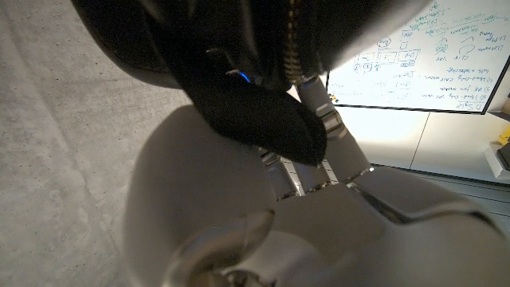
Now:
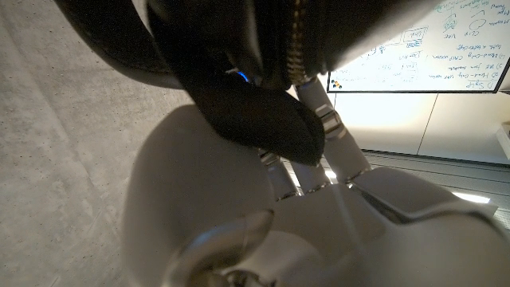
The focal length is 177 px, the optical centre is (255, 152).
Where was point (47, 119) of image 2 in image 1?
[48, 128]
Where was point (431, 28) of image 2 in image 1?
[423, 50]
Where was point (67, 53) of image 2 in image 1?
[71, 65]
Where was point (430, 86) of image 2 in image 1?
[423, 104]
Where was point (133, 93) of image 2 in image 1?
[134, 103]
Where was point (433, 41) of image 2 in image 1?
[425, 63]
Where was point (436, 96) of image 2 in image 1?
[428, 115]
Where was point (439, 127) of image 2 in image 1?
[431, 143]
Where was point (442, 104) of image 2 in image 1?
[434, 122]
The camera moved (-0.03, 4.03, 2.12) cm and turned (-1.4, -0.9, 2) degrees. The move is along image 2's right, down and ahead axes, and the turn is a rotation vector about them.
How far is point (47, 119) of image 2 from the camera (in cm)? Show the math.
Match in image 1: (48, 128)
Lens distortion: small
Without the rotation = (48, 128) rotated by (1.4, 0.9, -2) degrees = (53, 131)
Disparity in y = 131 − 119 = 12 px
Pixels from centre = 131 − 152 = -21 px
Depth = (focal length × move down − pixels from centre × move ahead) / disparity = (177 × 4.03 − (-21) × 2.12) / 12 = (713.31 − (-44.52)) / 12 = 757.83 / 12 = 63.2 cm
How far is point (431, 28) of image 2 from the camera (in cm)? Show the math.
Match in image 1: (423, 50)
Lens distortion: small, but non-square pixels can throw off triangulation
Depth ≈ 132.9 cm
